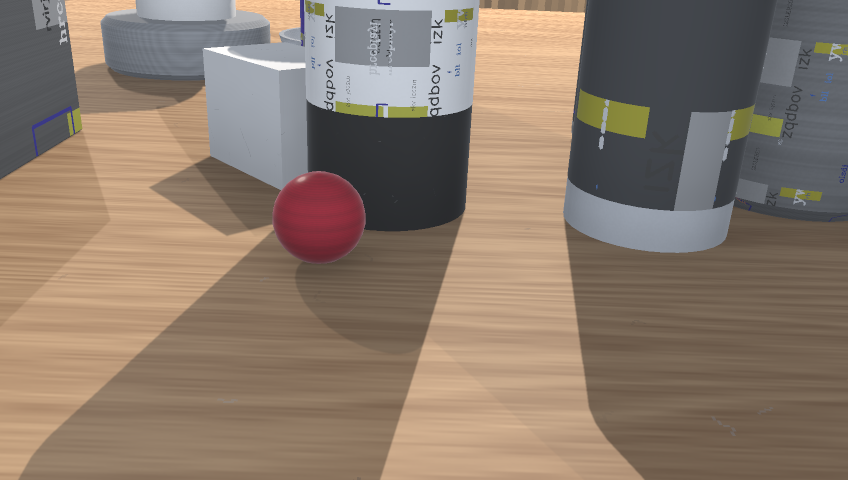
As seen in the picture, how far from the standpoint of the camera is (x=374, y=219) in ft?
0.84

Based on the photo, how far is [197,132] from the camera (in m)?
0.37

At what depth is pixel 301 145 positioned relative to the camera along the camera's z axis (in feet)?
0.95

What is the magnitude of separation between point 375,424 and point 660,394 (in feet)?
0.22

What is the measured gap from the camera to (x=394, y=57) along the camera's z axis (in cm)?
23.5

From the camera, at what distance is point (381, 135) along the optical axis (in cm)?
24.5

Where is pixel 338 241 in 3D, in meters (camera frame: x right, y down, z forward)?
(-0.025, 0.000, 0.218)

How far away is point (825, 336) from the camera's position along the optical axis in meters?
0.20

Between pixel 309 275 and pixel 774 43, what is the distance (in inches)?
7.22

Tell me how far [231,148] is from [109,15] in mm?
250

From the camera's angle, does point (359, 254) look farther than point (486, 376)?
Yes

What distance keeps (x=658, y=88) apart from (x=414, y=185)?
8.4cm

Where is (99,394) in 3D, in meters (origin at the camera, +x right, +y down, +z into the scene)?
(-0.071, 0.034, 0.163)

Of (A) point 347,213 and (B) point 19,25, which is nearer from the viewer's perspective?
(A) point 347,213

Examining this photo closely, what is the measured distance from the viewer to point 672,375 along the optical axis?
7.08 inches

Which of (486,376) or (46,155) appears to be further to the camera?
(46,155)

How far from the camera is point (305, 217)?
21.4 centimetres

